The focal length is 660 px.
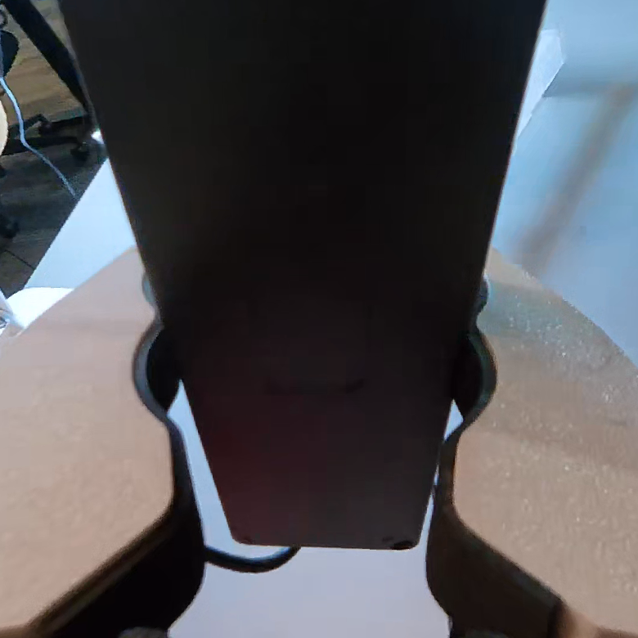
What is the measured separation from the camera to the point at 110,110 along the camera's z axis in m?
0.072

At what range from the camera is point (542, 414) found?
87 mm

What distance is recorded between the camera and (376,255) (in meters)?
0.087

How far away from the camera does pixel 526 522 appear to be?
0.238 feet

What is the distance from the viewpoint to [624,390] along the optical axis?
91mm

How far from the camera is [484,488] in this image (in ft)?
0.251
